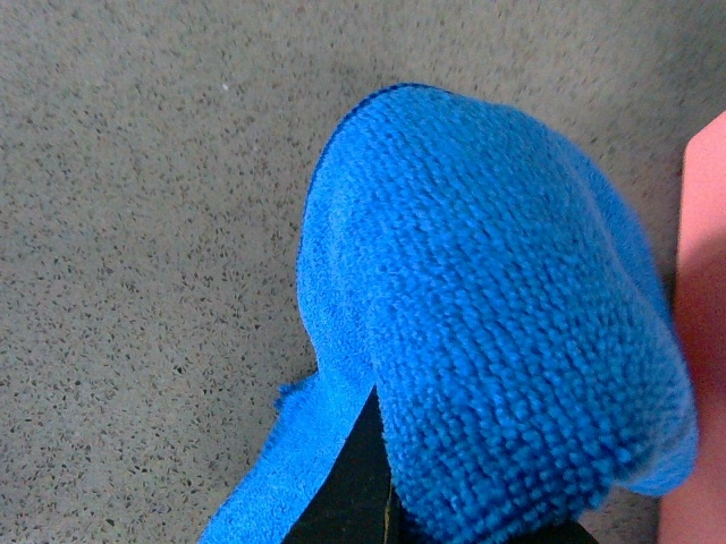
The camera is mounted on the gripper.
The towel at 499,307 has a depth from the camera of 6 centimetres.
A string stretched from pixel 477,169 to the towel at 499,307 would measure 2 centimetres.
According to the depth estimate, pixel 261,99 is 24 centimetres from the camera.
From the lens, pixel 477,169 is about 7 centimetres away.
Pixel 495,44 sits 25 centimetres from the camera.
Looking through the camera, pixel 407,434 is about 6 centimetres away.
